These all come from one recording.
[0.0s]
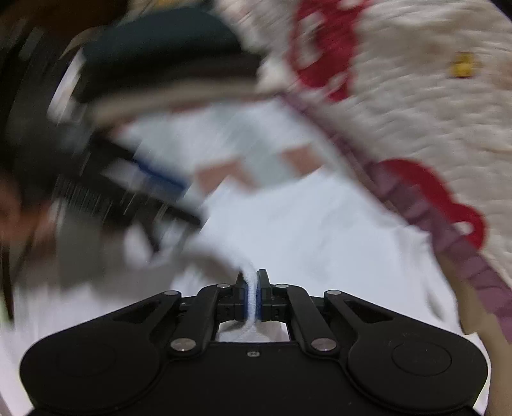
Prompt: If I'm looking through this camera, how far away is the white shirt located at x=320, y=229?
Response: about 28.9 centimeters

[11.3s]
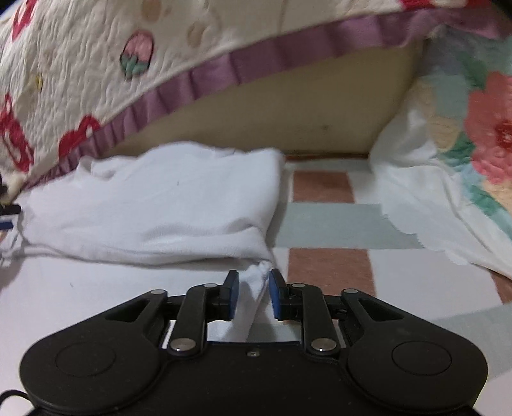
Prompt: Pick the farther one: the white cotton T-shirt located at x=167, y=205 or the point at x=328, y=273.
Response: the white cotton T-shirt located at x=167, y=205

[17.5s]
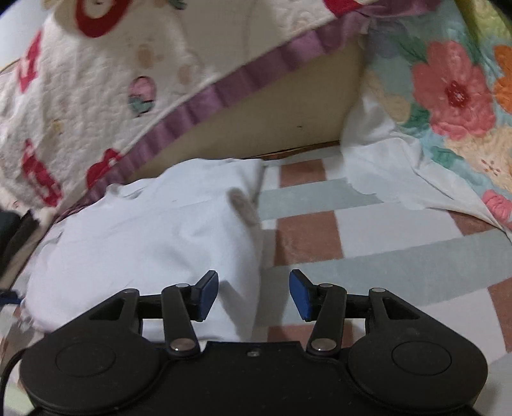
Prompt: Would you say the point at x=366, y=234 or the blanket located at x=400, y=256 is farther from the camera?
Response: the point at x=366, y=234

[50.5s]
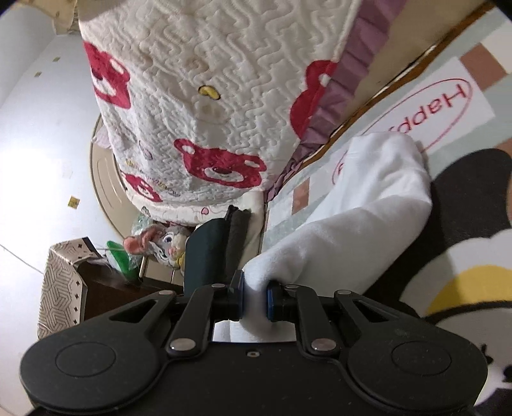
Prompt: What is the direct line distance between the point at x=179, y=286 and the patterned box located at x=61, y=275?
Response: about 60.3 centimeters

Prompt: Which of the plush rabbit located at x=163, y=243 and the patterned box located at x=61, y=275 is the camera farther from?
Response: the plush rabbit

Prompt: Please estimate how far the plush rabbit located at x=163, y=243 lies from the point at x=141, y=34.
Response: about 88.4 centimeters

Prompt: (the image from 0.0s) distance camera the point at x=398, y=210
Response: about 31.2 centimeters

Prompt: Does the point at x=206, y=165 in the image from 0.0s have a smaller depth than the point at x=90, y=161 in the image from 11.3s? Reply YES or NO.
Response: YES

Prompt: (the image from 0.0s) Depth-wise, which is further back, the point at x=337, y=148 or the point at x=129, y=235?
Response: the point at x=337, y=148

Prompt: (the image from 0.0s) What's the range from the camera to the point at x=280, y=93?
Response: about 45.8 centimeters

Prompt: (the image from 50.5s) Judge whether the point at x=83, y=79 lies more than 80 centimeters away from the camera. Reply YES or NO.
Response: YES

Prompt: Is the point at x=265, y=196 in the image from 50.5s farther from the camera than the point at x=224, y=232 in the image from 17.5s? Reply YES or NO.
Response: YES

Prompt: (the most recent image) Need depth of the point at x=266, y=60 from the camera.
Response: about 29.2 centimeters

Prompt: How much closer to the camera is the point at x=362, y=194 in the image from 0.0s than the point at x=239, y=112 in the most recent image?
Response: 9.8 centimeters

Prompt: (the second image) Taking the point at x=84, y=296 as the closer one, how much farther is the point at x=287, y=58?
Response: about 4.7 centimeters

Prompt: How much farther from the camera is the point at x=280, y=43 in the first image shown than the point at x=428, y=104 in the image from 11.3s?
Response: 21.7 centimeters

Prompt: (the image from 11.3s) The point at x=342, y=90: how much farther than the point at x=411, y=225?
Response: about 5.6 centimeters

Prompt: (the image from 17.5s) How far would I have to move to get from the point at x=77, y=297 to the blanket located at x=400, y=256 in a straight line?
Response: about 41.7 centimeters

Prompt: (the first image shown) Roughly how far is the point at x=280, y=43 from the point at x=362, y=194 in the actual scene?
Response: about 39.1 centimeters

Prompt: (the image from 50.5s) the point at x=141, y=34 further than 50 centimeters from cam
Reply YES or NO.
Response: NO

